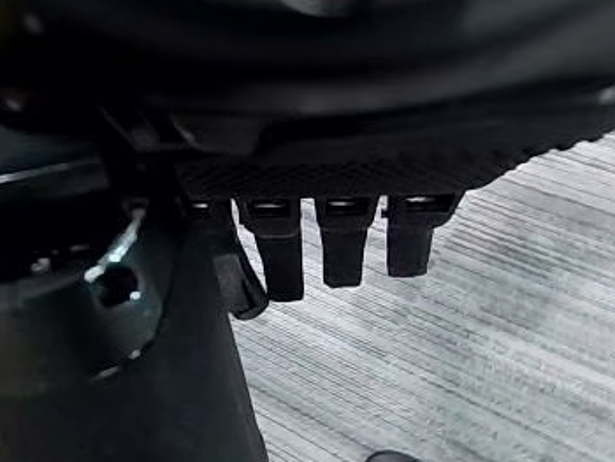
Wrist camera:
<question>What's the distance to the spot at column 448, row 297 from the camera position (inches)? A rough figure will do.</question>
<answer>around 23 in</answer>
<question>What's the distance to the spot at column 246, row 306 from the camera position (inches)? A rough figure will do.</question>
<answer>around 6 in</answer>
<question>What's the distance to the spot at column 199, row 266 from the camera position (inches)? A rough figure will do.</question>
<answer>around 3 in</answer>
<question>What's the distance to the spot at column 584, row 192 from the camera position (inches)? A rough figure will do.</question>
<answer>around 24 in</answer>
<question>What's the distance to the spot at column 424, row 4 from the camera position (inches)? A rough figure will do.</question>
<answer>around 2 in</answer>
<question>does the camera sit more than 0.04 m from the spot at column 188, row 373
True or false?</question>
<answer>true</answer>
